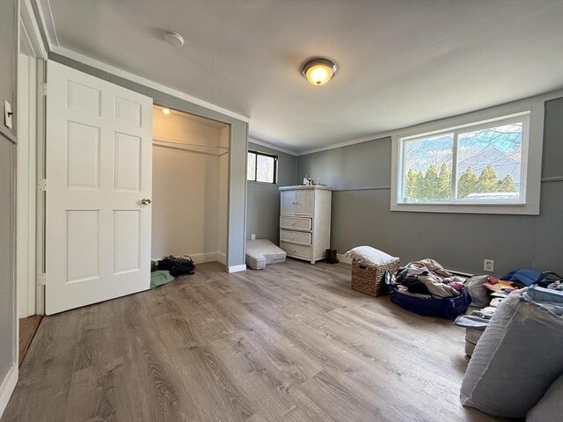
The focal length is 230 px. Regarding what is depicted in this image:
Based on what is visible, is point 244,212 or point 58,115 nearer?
point 58,115

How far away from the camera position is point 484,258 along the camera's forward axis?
8.73ft

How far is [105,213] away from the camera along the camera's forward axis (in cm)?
201

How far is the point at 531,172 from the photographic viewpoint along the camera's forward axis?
7.73 ft

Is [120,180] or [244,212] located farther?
[244,212]

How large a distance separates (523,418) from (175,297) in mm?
2446

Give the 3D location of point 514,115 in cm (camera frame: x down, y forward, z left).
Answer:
(-105, 249, -257)

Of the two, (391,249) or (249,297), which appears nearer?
(249,297)

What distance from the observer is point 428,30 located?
1540 mm

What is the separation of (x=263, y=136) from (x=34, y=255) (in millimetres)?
3218

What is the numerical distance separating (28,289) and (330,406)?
7.49 feet

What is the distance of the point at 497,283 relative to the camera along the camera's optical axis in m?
2.22

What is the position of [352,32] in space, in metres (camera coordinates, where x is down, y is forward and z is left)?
(-1.26, 1.59, -0.50)

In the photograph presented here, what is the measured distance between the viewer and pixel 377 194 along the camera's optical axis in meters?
3.62

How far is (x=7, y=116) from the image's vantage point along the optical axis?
3.30ft

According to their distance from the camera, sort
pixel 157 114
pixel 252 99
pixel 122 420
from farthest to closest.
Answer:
pixel 157 114 > pixel 252 99 > pixel 122 420

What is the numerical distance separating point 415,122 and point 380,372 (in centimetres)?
309

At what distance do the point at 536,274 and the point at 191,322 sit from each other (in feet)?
10.7

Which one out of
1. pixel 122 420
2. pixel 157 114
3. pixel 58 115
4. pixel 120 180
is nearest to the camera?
pixel 122 420

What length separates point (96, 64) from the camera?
2021 mm

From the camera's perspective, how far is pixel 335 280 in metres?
2.92

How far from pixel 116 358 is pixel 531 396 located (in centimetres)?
205

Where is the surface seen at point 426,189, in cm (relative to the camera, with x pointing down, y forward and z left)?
(-30, 318, -204)
